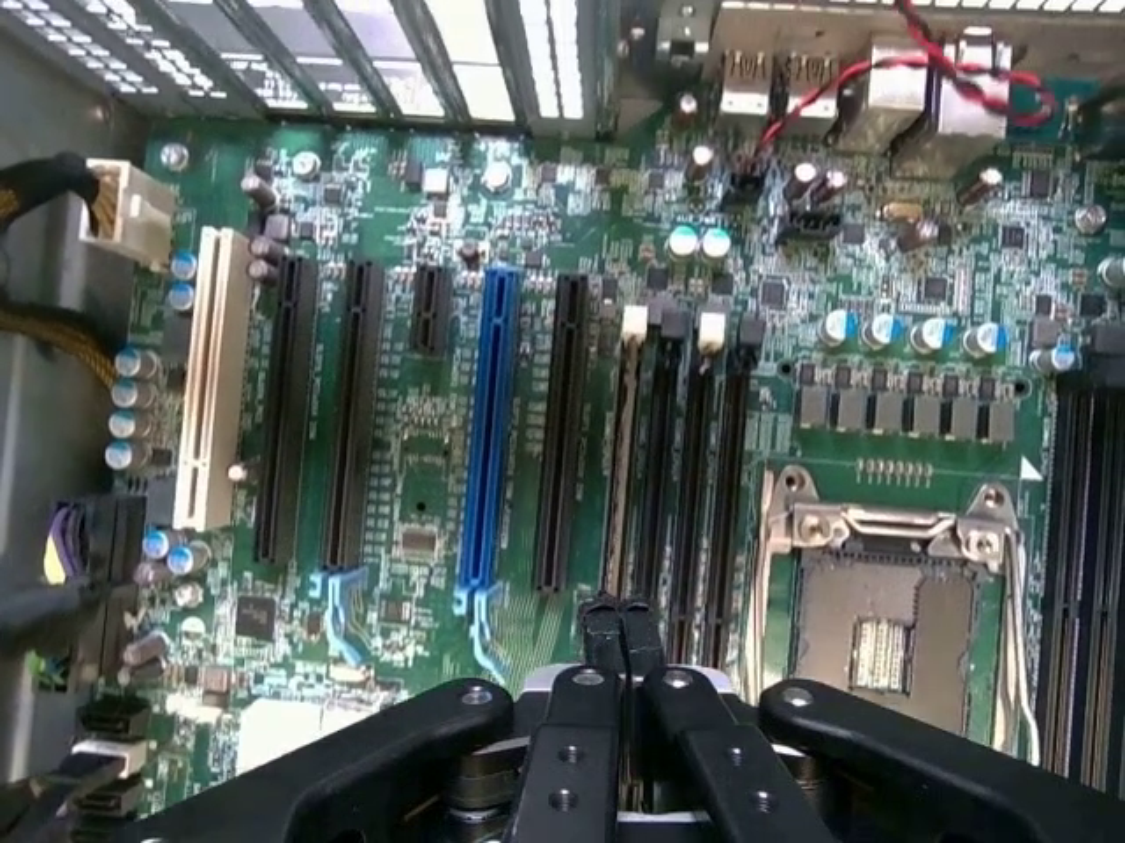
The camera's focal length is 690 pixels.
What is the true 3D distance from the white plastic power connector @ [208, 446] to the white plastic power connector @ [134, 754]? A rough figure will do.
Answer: 95 mm
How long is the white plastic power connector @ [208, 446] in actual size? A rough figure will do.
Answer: 85 mm
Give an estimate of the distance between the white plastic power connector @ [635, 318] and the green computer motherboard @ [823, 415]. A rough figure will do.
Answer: 60 mm
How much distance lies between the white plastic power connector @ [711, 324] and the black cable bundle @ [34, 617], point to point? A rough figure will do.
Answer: 169 mm
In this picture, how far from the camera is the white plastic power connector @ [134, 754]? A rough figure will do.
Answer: 202 mm
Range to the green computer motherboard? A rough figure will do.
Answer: 193 mm
